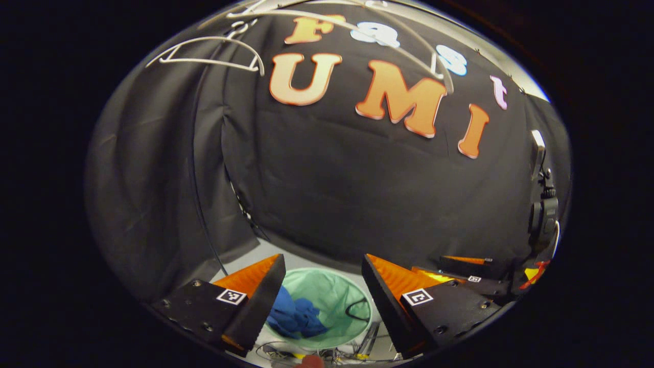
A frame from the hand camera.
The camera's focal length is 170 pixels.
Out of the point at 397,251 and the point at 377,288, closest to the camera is the point at 377,288.
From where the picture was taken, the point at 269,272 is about 4.3 in away.
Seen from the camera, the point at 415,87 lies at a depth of 18.2 in.
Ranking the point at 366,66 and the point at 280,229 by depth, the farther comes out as the point at 280,229.
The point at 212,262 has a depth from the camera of 28.5 in.
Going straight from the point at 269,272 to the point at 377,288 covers 3.4 in.
